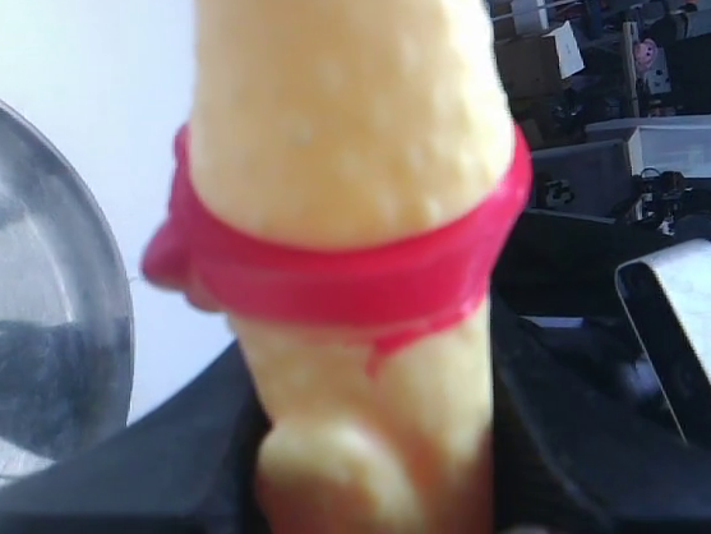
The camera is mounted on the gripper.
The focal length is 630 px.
The range from the camera to the scratched plate at (x=47, y=304) is 309 mm.
For pointing at the toy at (x=354, y=175), the required shift in the wrist image is up.
Taken left-right from the claw, the scratched plate at (x=47, y=304) is located 159 mm left.
